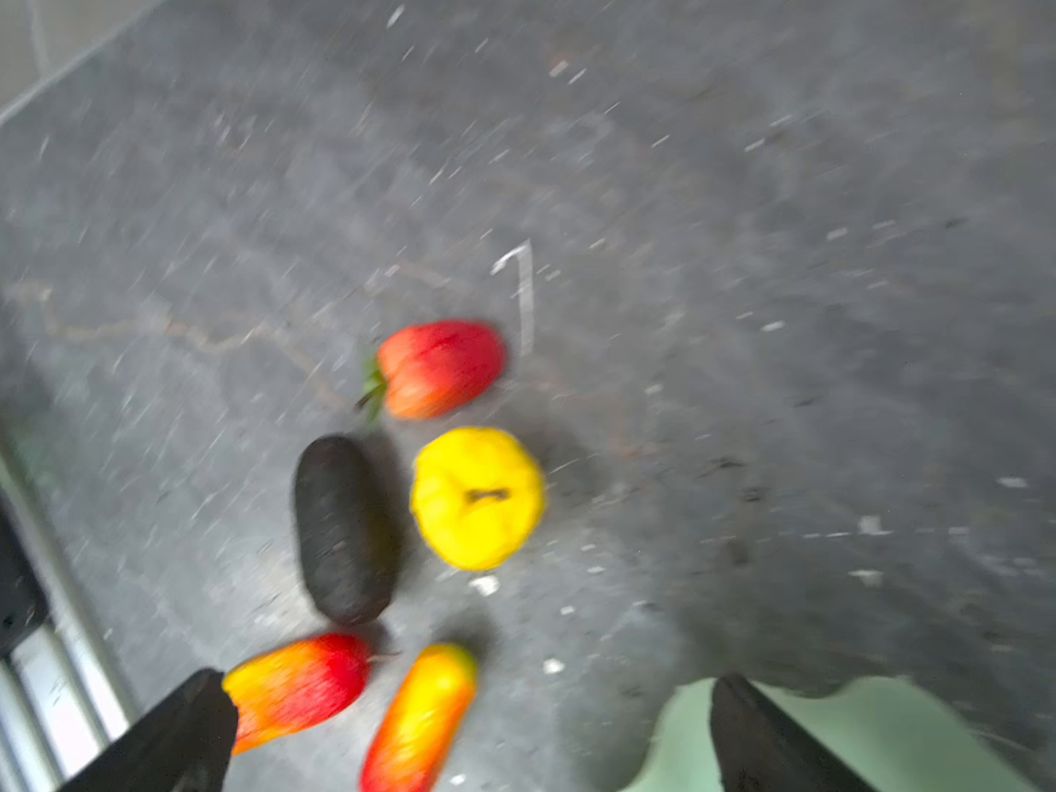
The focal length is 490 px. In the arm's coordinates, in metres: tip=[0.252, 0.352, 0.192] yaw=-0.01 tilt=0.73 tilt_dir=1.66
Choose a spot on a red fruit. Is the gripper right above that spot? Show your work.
Red fruit: at (440, 362)
Spot straight below the gripper: (506, 601)
Error right in the picture: about -0.030 m
Error up in the picture: about 0.113 m
Picture right, in the arm's axes = (cos(yaw), sin(yaw)) = (cos(-0.01), sin(-0.01)) = (1.000, -0.010)
Picture up, in the arm's axes = (-sin(yaw), cos(yaw)) = (0.010, 1.000)
Move = error right * picture right + error up * picture up = -0.030 * (1.000, -0.010) + 0.113 * (0.010, 1.000) = (-0.029, 0.113) m
Target = tip + move = (0.252, 0.352) + (-0.029, 0.113) = (0.223, 0.465) m
Length of the move = sqrt((-0.029)^2 + 0.113^2) = 0.117 m
Lined up (within 0.02 m)? 0.117 >= 0.02, so no
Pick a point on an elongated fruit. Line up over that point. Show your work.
Elongated fruit: at (406, 758)
Spot straight below the gripper: (506, 601)
Error right in the picture: about -0.046 m
Error up in the picture: about -0.061 m
Picture right, in the arm's axes = (cos(yaw), sin(yaw)) = (cos(-0.01), sin(-0.01)) = (1.000, -0.010)
Picture up, in the arm's axes = (-sin(yaw), cos(yaw)) = (0.010, 1.000)
Move = error right * picture right + error up * picture up = -0.046 * (1.000, -0.010) + (-0.061) * (0.010, 1.000) = (-0.047, -0.061) m
Target = tip + move = (0.252, 0.352) + (-0.047, -0.061) = (0.205, 0.291) m
Length of the move = sqrt((-0.047)^2 + (-0.061)^2) = 0.077 m
Lined up before the move (within 0.02 m)? 0.077 >= 0.02, so no
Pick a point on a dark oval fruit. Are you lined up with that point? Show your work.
Dark oval fruit: at (347, 533)
Spot straight below the gripper: (506, 601)
Error right in the picture: about -0.076 m
Error up in the picture: about 0.033 m
Picture right, in the arm's axes = (cos(yaw), sin(yaw)) = (cos(-0.01), sin(-0.01)) = (1.000, -0.010)
Picture up, in the arm's axes = (-sin(yaw), cos(yaw)) = (0.010, 1.000)
Move = error right * picture right + error up * picture up = -0.076 * (1.000, -0.010) + 0.033 * (0.010, 1.000) = (-0.076, 0.034) m
Target = tip + move = (0.252, 0.352) + (-0.076, 0.034) = (0.176, 0.386) m
Length of the move = sqrt((-0.076)^2 + 0.034^2) = 0.083 m
Lined up (within 0.02 m)? 0.083 >= 0.02, so no
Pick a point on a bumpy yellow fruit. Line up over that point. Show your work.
Bumpy yellow fruit: at (479, 481)
Spot straight below the gripper: (506, 601)
Error right in the picture: about -0.010 m
Error up in the picture: about 0.054 m
Picture right, in the arm's axes = (cos(yaw), sin(yaw)) = (cos(-0.01), sin(-0.01)) = (1.000, -0.010)
Picture up, in the arm's axes = (-sin(yaw), cos(yaw)) = (0.010, 1.000)
Move = error right * picture right + error up * picture up = -0.010 * (1.000, -0.010) + 0.054 * (0.010, 1.000) = (-0.009, 0.054) m
Target = tip + move = (0.252, 0.352) + (-0.009, 0.054) = (0.243, 0.406) m
Length of the move = sqrt((-0.009)^2 + 0.054^2) = 0.055 m
Lined up before the move (within 0.02 m)? 0.055 >= 0.02, so no
